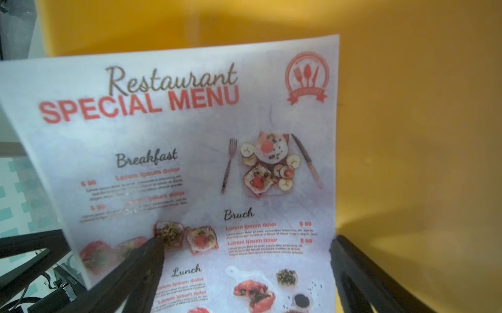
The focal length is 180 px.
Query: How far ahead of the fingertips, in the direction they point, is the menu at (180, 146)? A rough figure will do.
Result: 19 millimetres
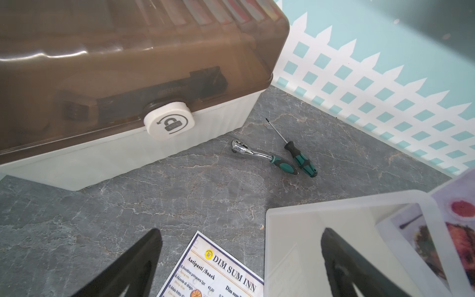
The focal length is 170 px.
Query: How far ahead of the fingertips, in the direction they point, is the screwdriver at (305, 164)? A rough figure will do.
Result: 235 millimetres
